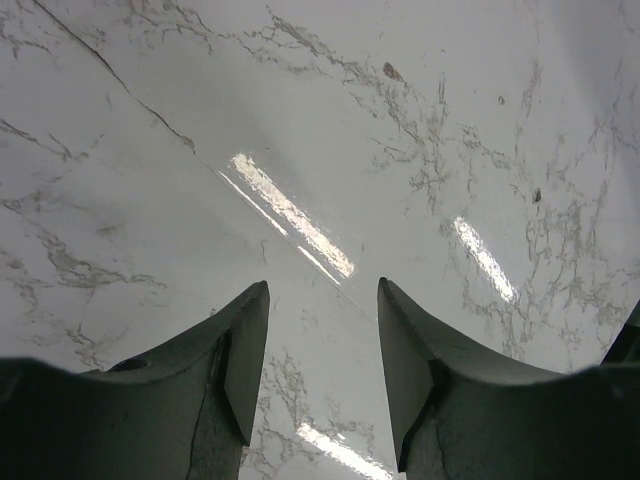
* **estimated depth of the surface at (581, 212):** 34cm
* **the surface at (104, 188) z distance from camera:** 17cm
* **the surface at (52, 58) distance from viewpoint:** 15cm
